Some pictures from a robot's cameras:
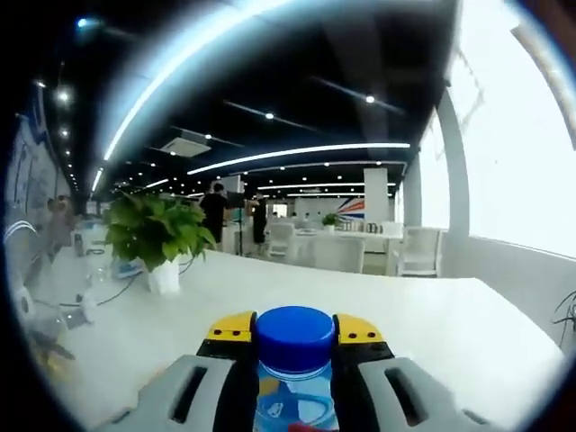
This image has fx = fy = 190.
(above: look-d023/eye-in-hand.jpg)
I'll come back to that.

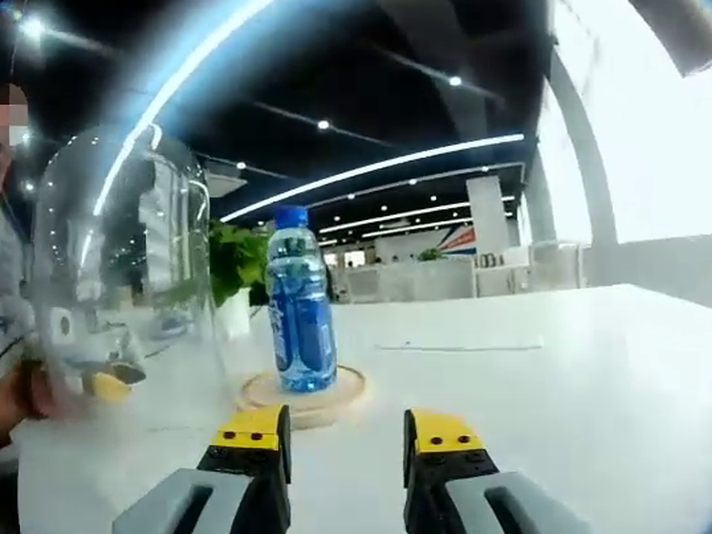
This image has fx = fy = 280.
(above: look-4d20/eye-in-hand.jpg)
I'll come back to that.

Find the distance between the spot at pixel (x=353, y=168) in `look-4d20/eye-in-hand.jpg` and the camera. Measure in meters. 4.25
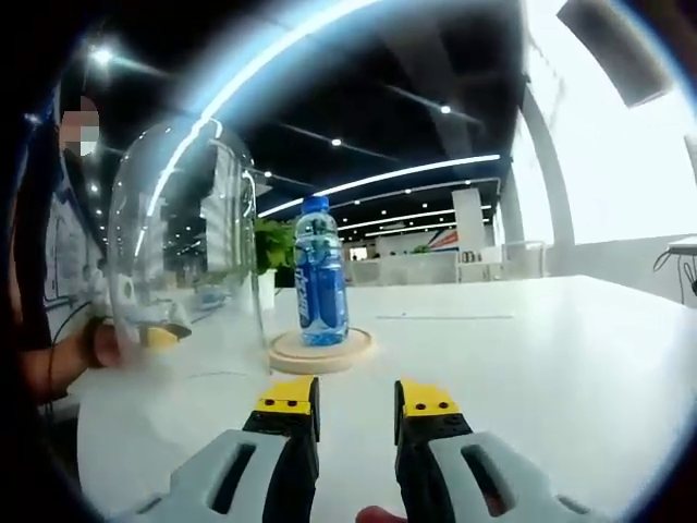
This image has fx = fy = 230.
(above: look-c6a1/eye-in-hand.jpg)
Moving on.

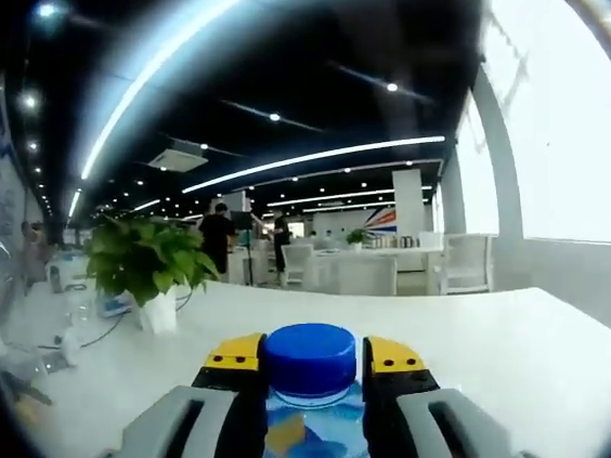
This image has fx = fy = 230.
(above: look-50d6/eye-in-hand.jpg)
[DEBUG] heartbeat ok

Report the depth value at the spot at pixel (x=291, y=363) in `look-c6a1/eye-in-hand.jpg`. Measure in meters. 0.25
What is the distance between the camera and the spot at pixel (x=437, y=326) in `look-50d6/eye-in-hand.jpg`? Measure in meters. 0.48
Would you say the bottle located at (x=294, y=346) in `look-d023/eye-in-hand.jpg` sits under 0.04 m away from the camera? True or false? false
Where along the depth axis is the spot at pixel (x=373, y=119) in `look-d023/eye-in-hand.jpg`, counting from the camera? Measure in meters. 2.81
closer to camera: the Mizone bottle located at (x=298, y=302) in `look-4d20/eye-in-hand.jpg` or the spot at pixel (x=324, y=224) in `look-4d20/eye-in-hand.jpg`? Mizone bottle located at (x=298, y=302) in `look-4d20/eye-in-hand.jpg`
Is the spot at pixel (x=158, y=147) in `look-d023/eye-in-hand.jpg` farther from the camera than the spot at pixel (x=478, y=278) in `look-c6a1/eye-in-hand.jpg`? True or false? true
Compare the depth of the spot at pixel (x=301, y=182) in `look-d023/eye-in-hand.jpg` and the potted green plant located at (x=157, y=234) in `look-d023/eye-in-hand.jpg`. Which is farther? spot at pixel (x=301, y=182) in `look-d023/eye-in-hand.jpg`
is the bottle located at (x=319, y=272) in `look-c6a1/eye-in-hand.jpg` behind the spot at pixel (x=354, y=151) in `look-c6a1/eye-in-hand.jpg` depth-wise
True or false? false
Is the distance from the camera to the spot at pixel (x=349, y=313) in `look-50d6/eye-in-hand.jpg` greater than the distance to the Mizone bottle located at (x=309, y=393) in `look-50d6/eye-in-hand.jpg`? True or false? true
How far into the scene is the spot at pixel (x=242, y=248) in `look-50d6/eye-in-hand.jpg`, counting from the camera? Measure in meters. 4.27
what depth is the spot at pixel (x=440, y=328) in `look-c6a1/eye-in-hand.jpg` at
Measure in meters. 0.38
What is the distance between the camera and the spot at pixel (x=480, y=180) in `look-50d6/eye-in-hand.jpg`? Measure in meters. 2.12
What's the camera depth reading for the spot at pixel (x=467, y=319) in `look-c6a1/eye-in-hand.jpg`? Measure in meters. 0.40
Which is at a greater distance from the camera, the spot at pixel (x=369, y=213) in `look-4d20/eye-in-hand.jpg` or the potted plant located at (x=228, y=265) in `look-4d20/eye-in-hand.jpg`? spot at pixel (x=369, y=213) in `look-4d20/eye-in-hand.jpg`
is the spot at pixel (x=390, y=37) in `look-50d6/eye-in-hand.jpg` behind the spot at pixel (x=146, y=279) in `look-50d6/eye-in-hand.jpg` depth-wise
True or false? true
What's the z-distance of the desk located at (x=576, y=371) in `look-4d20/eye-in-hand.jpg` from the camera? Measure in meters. 0.24
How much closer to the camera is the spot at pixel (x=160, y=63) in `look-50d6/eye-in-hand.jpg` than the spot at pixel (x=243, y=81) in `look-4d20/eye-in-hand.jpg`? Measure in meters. 0.79
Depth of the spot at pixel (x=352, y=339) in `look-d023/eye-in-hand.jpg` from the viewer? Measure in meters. 0.07
